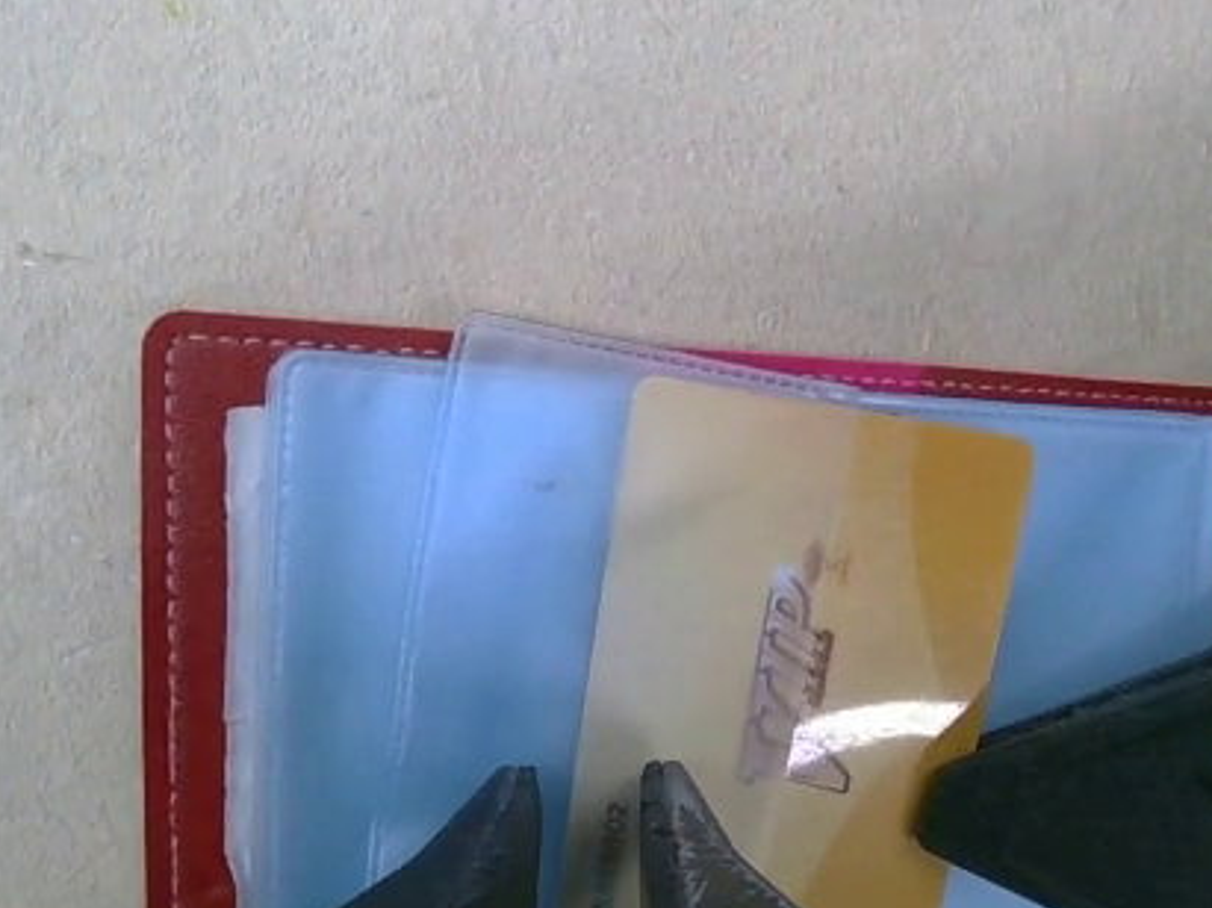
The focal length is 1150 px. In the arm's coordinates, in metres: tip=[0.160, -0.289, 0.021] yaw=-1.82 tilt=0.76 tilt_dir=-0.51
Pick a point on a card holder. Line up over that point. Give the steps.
Card holder: at (190, 647)
Spot straight below the gripper: (583, 784)
Offset right in the image ≈ -0.049 m
Offset up in the image ≈ 0.018 m
Image right, in the arm's axes = (cos(yaw), sin(yaw)) = (cos(-1.82), sin(-1.82)) = (-0.247, -0.969)
Image up, in the arm's axes = (-sin(yaw), cos(yaw)) = (0.969, -0.247)
Move = offset right × image right + offset up × image up = -0.049 × (-0.247, -0.969) + 0.018 × (0.969, -0.247) = (0.030, 0.043) m
New position = tip + move = (0.160, -0.289) + (0.030, 0.043) = (0.190, -0.246) m
Distance to move = √(0.030² + 0.043²) = 0.052 m
Lined up to begin with (within 0.02 m)? 0.052 ≥ 0.02, so no
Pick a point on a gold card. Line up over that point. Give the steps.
Gold card: at (800, 676)
Spot straight below the gripper: (583, 784)
Offset right in the image ≈ 0.029 m
Offset up in the image ≈ 0.013 m
Image right, in the arm's axes = (cos(yaw), sin(yaw)) = (cos(-1.82), sin(-1.82)) = (-0.247, -0.969)
Image up, in the arm's axes = (-sin(yaw), cos(yaw)) = (0.969, -0.247)
Move = offset right × image right + offset up × image up = 0.029 × (-0.247, -0.969) + 0.013 × (0.969, -0.247) = (0.005, -0.031) m
New position = tip + move = (0.160, -0.289) + (0.005, -0.031) = (0.165, -0.320) m
Distance to move = √(0.005² + (-0.031)²) = 0.031 m
Lined up to begin with (within 0.02 m)? 0.031 ≥ 0.02, so no
